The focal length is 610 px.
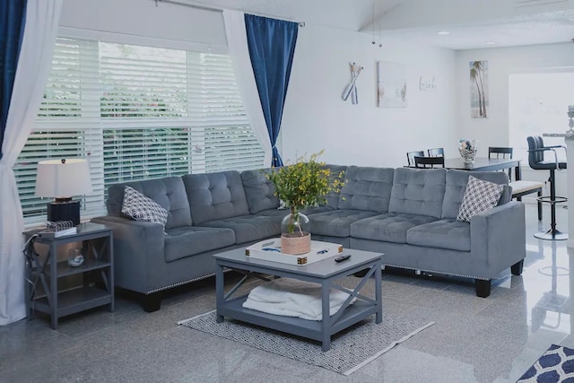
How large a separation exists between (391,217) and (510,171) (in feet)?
15.1

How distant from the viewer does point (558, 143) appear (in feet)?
32.4

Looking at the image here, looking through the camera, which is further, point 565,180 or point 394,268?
point 565,180

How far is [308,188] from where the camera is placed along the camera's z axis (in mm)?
4090

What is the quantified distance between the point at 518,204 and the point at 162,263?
301 cm

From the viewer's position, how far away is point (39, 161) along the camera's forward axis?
16.2 ft

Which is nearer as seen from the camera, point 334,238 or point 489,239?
point 489,239

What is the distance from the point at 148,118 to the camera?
227 inches

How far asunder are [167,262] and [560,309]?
114 inches

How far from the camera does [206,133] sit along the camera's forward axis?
6.39m

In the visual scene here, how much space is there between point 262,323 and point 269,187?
2.42 metres

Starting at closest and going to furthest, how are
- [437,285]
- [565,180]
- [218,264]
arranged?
[218,264], [437,285], [565,180]

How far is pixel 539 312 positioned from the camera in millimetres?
4312

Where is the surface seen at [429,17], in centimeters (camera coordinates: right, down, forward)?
(178, -217, 768)

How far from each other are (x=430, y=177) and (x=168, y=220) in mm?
2410

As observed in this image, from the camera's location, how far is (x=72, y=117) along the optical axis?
5.14 m

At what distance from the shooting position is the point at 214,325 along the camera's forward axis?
4.26 m

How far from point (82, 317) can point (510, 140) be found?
26.2ft

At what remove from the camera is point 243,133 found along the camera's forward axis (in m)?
6.83

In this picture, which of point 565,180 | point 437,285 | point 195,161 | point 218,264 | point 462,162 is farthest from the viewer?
point 565,180

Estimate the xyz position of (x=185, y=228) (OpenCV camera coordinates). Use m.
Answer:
(-0.88, 0.32, 5.32)

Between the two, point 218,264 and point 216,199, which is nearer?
point 218,264

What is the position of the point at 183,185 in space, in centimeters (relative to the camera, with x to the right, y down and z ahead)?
(-94, -6, 555)
